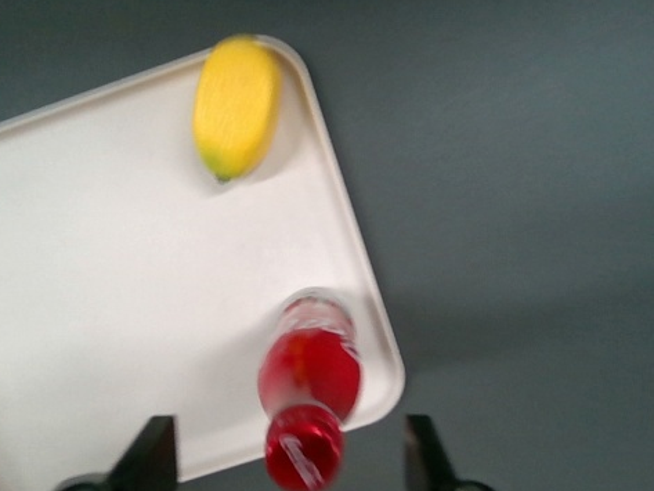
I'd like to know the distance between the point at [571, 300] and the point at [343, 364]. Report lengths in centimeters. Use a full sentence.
The Euclidean distance from the point at [571, 300] to the point at [343, 364] measures 19.7 centimeters.
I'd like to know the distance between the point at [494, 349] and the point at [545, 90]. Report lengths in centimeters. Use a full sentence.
The Euclidean distance from the point at [494, 349] to the point at [545, 90] measures 18.0 centimeters.
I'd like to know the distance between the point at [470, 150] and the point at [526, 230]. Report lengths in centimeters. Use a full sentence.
The Euclidean distance from the point at [470, 150] to the point at [526, 230] measures 6.7 centimeters.
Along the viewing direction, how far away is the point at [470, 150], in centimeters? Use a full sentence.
The distance from the camera to the point at [470, 150] is 36.3 centimeters.
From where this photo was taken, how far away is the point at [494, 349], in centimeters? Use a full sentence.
The point at [494, 349] appears at a camera distance of 37.6 centimeters.
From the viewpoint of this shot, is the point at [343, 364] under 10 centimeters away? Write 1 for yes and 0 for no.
0
